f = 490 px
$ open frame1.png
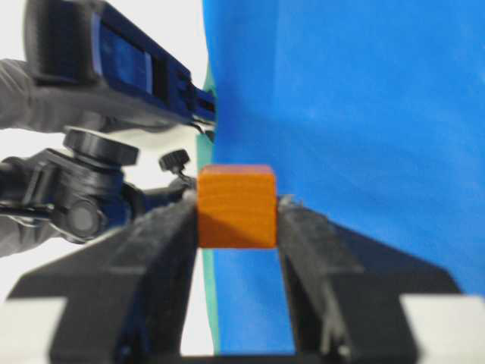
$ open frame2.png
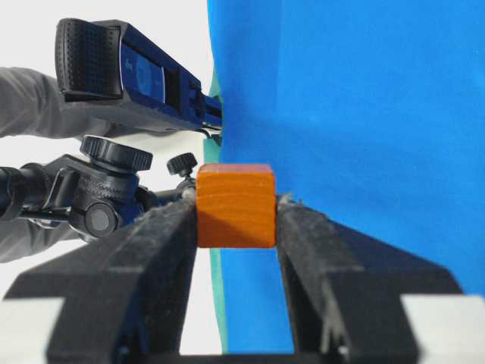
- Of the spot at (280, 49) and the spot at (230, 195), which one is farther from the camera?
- the spot at (280, 49)
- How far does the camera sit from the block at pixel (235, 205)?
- about 15.2cm
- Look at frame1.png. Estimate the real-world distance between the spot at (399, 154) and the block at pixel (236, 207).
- about 26.1cm
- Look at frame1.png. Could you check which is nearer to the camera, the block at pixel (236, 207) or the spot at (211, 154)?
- the block at pixel (236, 207)
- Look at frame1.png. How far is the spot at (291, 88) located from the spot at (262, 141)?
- about 4.8cm
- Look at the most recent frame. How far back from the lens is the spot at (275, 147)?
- about 41.5cm
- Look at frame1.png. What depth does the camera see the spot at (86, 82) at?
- about 16.7cm
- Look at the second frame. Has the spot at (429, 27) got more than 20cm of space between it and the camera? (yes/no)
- yes
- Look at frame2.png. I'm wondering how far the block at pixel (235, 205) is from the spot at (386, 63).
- about 29.2cm
